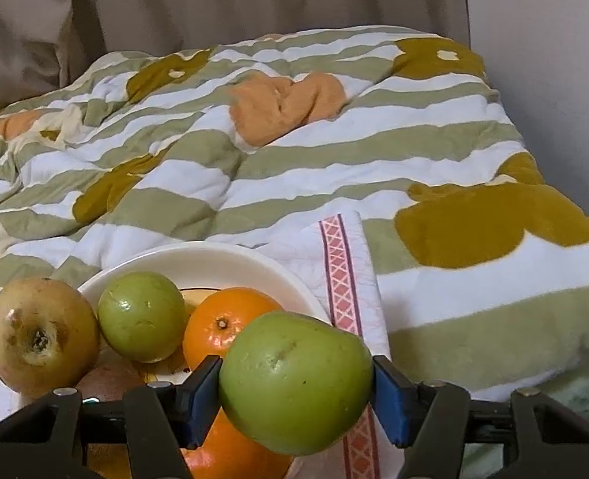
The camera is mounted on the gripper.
nearer the camera? point x=141, y=49 or point x=100, y=152
Format: JSON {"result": "point x=100, y=152"}
distance from camera to point x=584, y=52 (millimeters)? Format: JSON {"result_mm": 571}
Find the depth of point x=399, y=160. I need it in millimeters. Format: JSON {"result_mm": 631}
how far away is point x=410, y=166 from the camera in this shot
I need it in millimeters. Format: JSON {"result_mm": 617}
Could you work out the distance between point x=584, y=52 and point x=318, y=441 (millimeters)? Format: JSON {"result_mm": 778}
